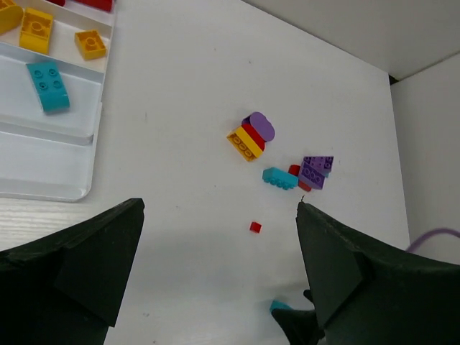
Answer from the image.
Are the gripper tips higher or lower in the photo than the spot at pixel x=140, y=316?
higher
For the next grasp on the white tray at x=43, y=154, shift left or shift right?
left
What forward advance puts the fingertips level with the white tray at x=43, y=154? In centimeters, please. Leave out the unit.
17.0
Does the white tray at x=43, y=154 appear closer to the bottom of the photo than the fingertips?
no
